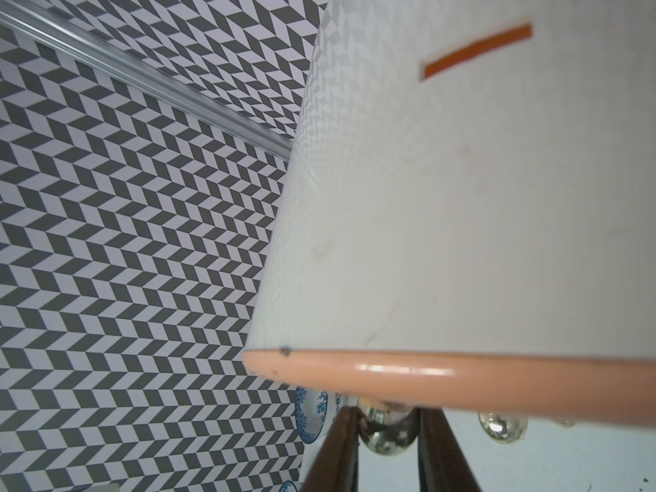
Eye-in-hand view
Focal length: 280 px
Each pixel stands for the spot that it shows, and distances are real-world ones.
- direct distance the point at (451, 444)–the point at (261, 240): 537 mm
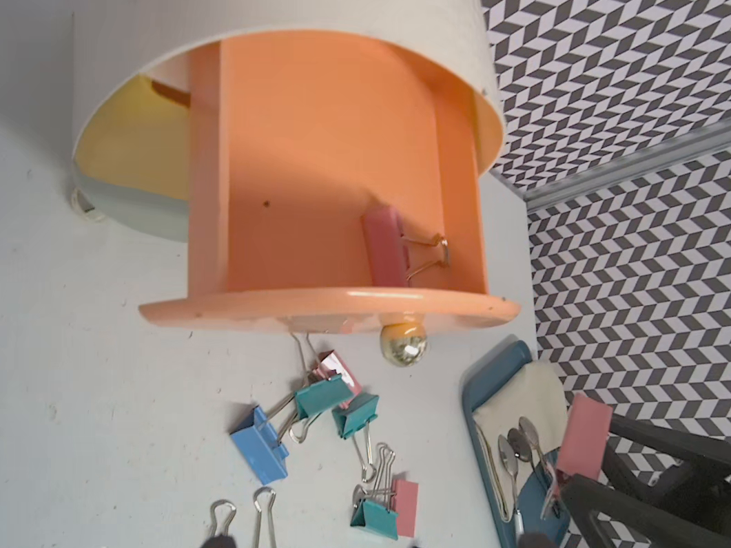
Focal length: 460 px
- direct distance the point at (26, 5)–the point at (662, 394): 913 mm
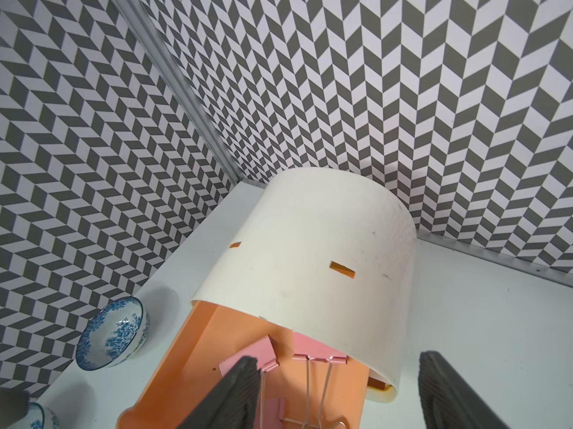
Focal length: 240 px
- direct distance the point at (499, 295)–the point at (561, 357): 99 mm
